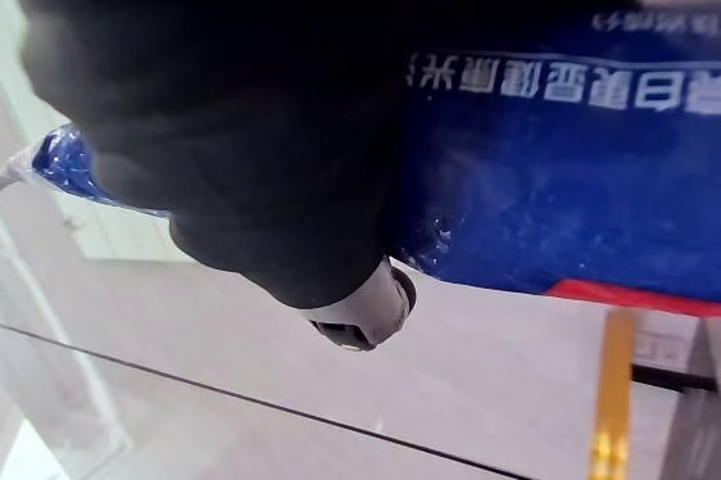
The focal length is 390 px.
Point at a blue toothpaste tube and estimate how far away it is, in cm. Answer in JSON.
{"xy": [598, 184], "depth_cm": 6.3}
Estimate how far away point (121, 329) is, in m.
0.568
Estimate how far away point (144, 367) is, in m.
0.580
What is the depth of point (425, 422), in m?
0.366
